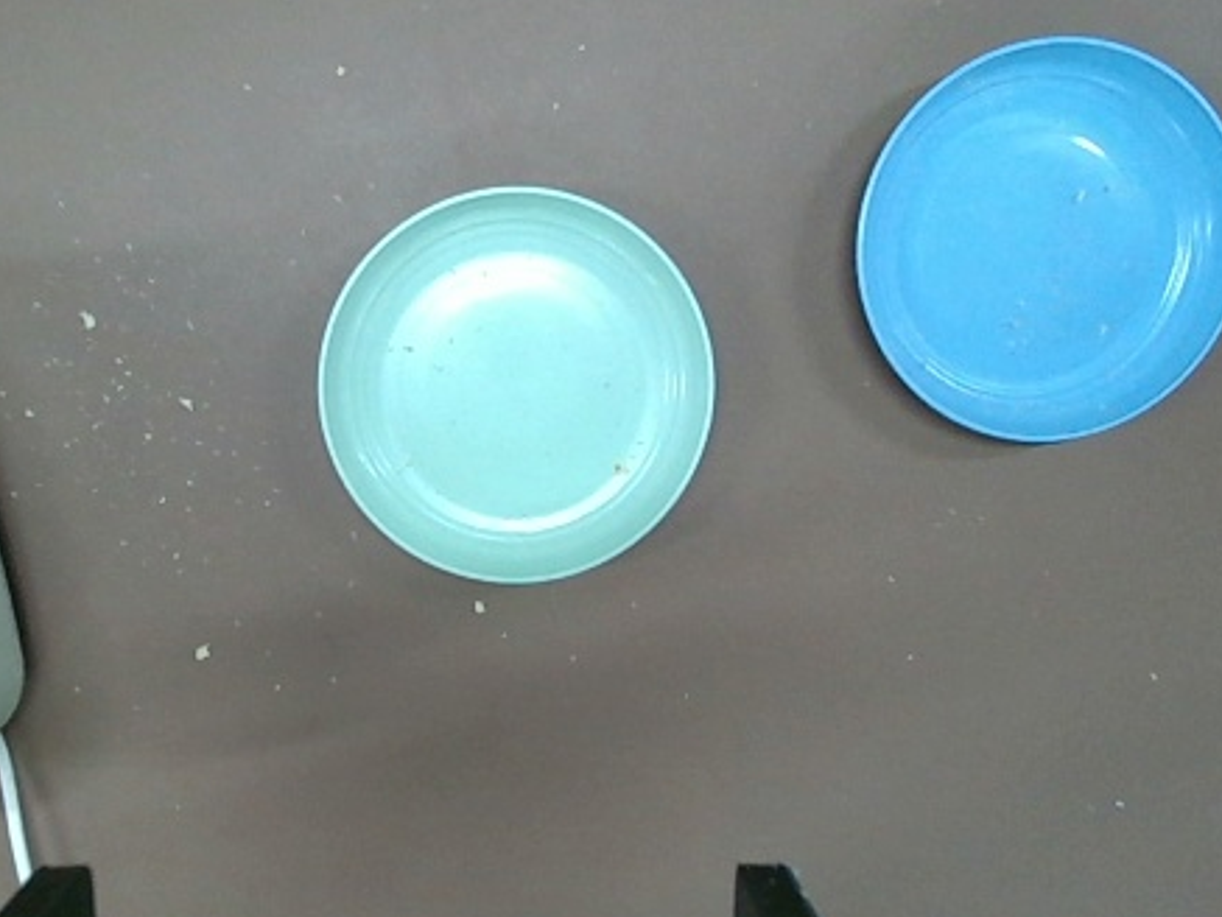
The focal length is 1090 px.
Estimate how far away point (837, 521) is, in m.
0.574
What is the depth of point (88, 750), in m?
0.590
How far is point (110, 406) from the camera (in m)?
0.563
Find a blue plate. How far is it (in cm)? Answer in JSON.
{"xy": [1052, 230], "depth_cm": 54.8}
